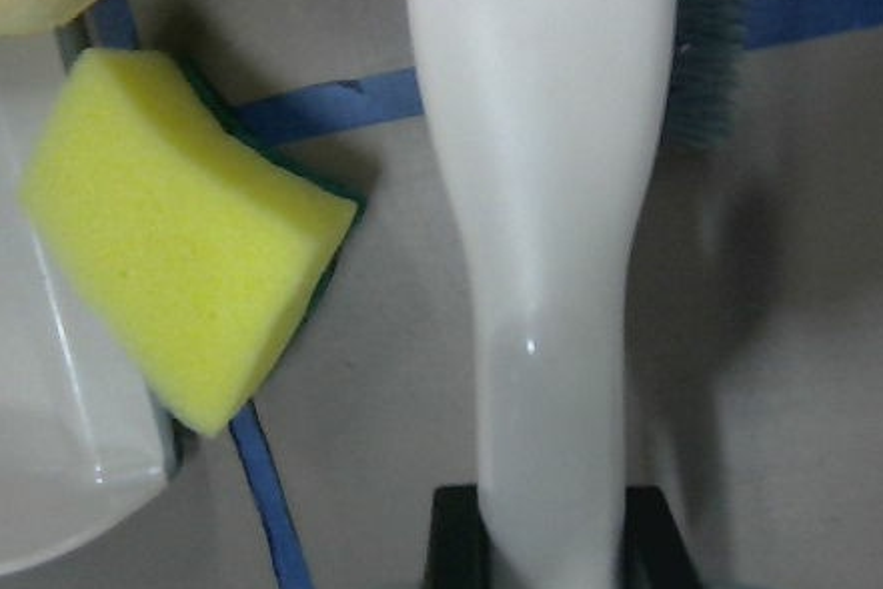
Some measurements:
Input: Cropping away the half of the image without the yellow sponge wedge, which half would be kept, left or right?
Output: Left
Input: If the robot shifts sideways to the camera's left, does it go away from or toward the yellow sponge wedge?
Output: Toward
